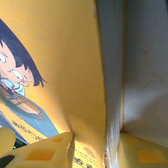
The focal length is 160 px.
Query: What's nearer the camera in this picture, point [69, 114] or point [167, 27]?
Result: Point [167, 27].
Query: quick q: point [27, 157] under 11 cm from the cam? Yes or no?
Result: Yes.
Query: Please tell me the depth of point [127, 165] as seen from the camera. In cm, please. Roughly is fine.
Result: Around 6 cm.
